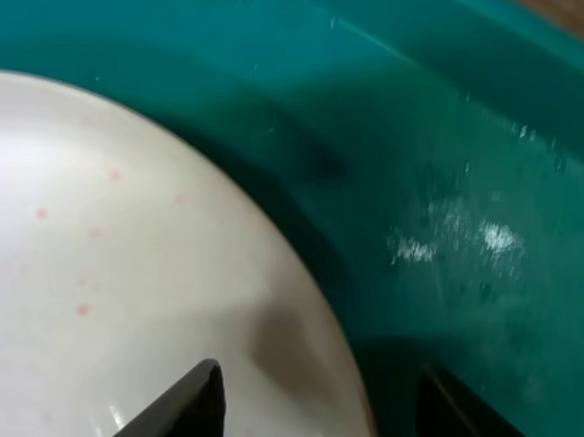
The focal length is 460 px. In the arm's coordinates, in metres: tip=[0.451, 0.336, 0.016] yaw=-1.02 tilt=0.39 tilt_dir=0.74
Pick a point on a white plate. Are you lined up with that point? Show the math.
White plate: pixel (82, 266)
Where the gripper would land: (320, 368)
Gap right in the image ≈ -0.060 m
Gap up in the image ≈ 0.021 m
Image right, in the arm's axes = (cos(yaw), sin(yaw)) = (cos(-1.02), sin(-1.02)) = (0.523, -0.852)
Image up, in the arm's axes = (-sin(yaw), cos(yaw)) = (0.852, 0.523)
Move = gap right × image right + gap up × image up = -0.060 × (0.523, -0.852) + 0.021 × (0.852, 0.523) = (-0.013, 0.062) m
Target = tip + move = (0.451, 0.336) + (-0.013, 0.062) = (0.438, 0.398) m
Distance to move = √((-0.013)² + 0.062²) = 0.063 m
Lined up (within 0.02 m)? 0.063 ≥ 0.02, so no
